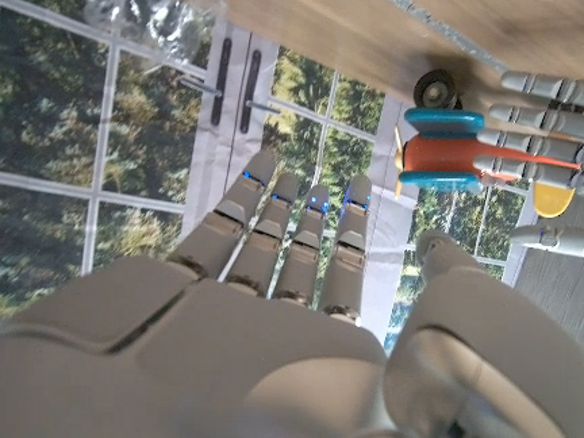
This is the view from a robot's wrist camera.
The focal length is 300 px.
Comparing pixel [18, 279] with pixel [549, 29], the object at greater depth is pixel [18, 279].
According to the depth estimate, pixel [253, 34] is five hundred four millimetres from the camera.
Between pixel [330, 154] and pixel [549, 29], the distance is three hundred seventy-three millimetres.
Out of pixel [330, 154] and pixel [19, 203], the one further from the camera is pixel [330, 154].
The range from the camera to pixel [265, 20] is four hundred forty-five millimetres.
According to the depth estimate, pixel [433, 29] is three hundred twenty millimetres from the camera.
